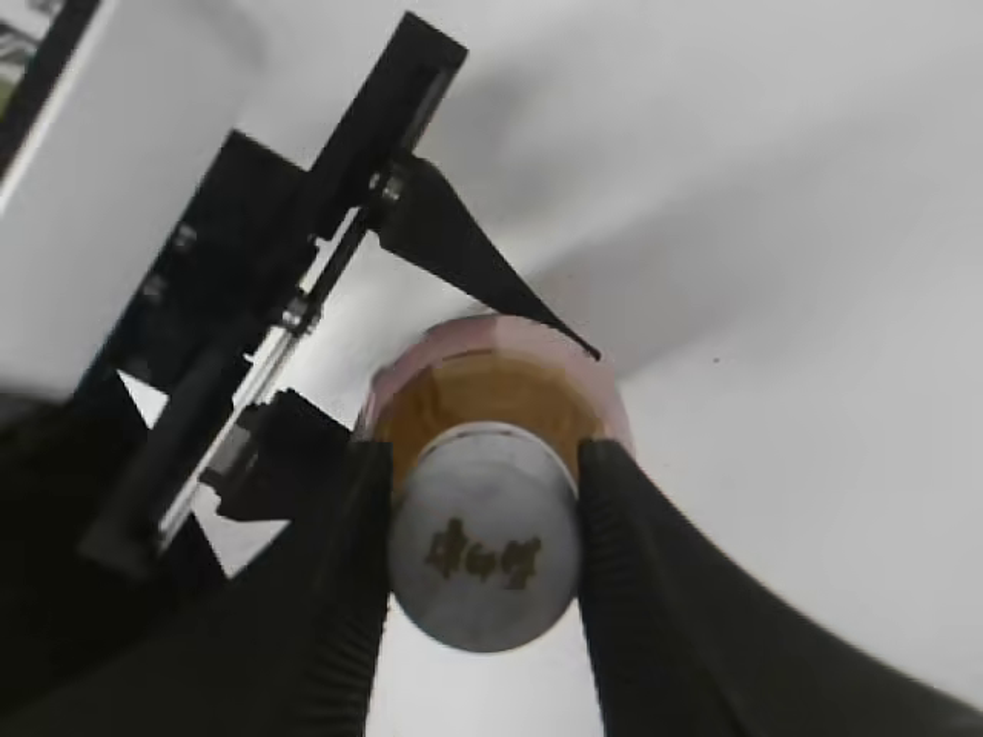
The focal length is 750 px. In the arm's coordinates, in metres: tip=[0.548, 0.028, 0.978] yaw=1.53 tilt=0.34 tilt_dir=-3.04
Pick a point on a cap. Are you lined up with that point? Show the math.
Cap: at (484, 564)
Where the gripper would land: (488, 498)
Offset right in the picture ≈ -0.001 m
Offset up in the picture ≈ -0.006 m
Picture right, in the arm's axes = (cos(yaw), sin(yaw)) = (cos(1.53), sin(1.53)) = (0.041, 0.999)
Picture up, in the arm's axes = (-sin(yaw), cos(yaw)) = (-0.999, 0.041)
Move = offset right × picture right + offset up × picture up = -0.001 × (0.041, 0.999) + (-0.006) × (-0.999, 0.041) = (0.006, -0.001) m
New position = tip + move = (0.548, 0.028) + (0.006, -0.001) = (0.554, 0.027) m
Length of the move = √(0.006² + (-0.001)²) = 0.006 m
Lined up (within 0.02 m)? 0.006 < 0.02, so yes
